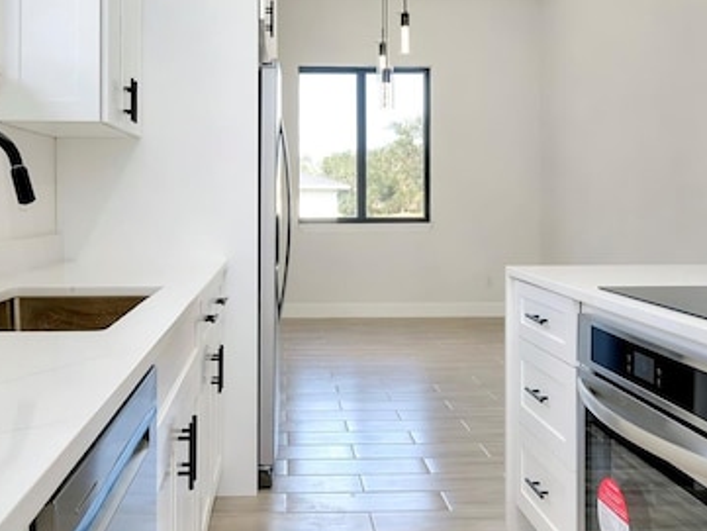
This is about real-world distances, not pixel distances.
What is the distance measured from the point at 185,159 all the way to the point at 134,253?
0.40m

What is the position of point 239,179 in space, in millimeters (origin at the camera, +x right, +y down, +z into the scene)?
(-432, -327, 2573)

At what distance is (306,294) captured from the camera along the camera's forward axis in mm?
6525

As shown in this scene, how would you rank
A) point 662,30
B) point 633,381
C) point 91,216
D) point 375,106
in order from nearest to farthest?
point 633,381, point 91,216, point 662,30, point 375,106

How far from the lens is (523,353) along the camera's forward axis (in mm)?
2243

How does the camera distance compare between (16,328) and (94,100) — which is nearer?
(16,328)

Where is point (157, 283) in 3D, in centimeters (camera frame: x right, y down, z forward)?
(-53, 5, 185)

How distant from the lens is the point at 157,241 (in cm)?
254

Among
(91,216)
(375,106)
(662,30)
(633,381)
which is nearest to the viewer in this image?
(633,381)

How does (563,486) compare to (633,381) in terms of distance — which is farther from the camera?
(563,486)

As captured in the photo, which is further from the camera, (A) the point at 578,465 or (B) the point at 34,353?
(A) the point at 578,465

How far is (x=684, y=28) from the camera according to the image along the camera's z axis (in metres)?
4.36

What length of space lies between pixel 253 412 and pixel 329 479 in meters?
0.44

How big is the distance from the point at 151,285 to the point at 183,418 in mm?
450

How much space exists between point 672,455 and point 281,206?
1.84m

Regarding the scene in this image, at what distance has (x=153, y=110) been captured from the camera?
99.4 inches

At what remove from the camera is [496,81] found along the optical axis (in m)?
6.62

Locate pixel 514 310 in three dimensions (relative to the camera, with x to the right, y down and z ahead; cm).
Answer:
(51, 14, 229)

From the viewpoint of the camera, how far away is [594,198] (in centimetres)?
565

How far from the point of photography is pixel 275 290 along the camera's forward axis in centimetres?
269

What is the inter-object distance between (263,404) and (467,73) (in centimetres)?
480

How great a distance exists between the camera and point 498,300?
673 centimetres

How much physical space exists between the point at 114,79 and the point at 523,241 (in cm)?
525
